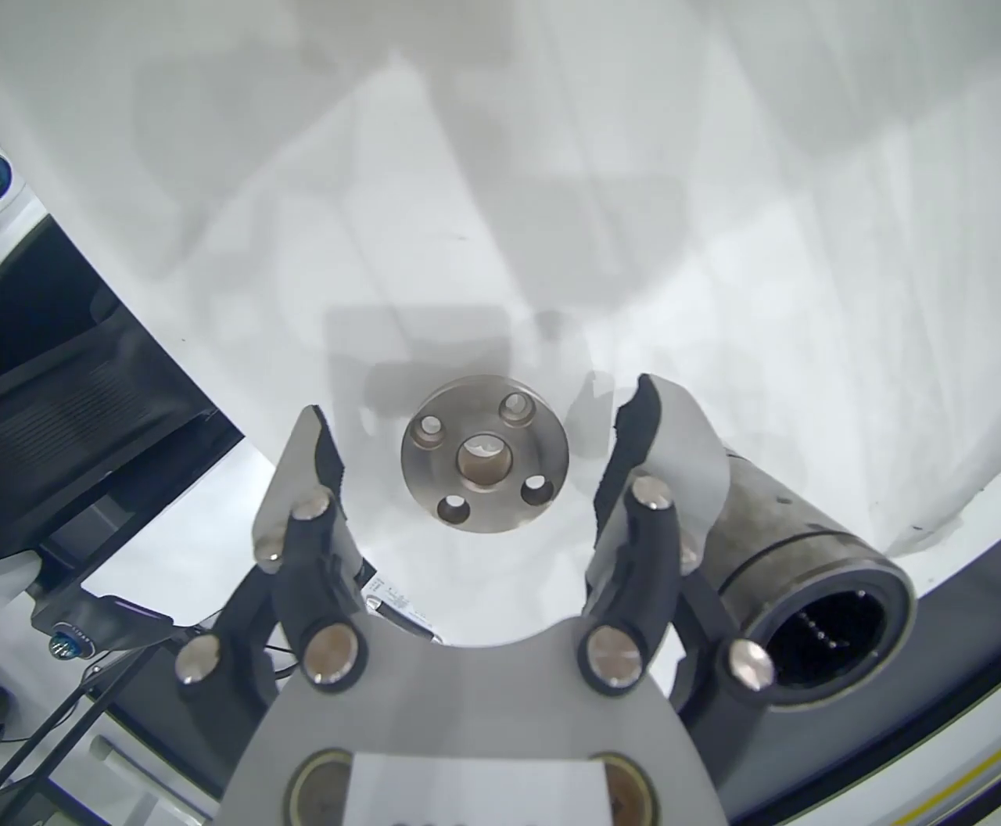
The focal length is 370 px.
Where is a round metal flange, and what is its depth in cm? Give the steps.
Pixel: (484, 455)
Edge pixels: (428, 398), (541, 512)
Size in pixels = sqrt((541 - 428)**2 + (512 - 398)**2) = 161 px
Real size ~ 5.1 cm
Distance from the camera = focal length * real size / size in pixels = 370 * 5.1 / 161 = 11.7 cm
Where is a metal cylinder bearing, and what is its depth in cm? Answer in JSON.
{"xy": [812, 582], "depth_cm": 8.0}
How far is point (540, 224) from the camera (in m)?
0.12
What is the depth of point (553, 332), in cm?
13.4
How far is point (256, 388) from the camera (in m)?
0.14
